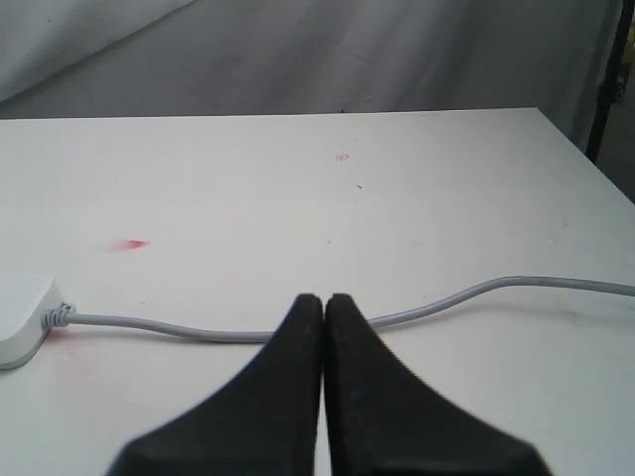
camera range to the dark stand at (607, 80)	886 mm
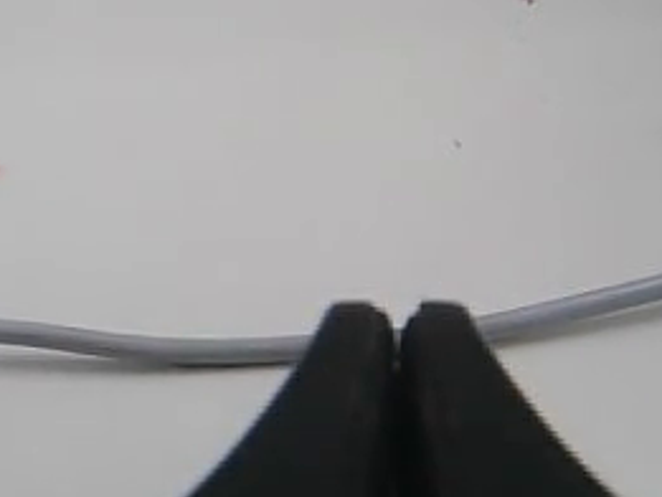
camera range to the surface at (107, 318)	386 mm
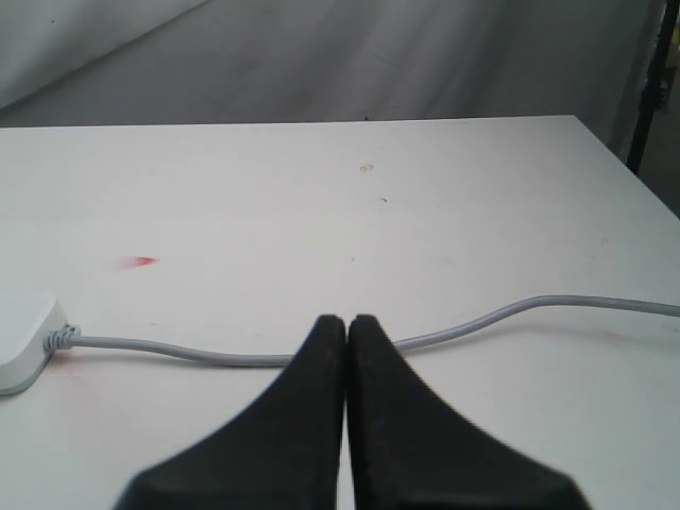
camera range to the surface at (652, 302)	392 mm
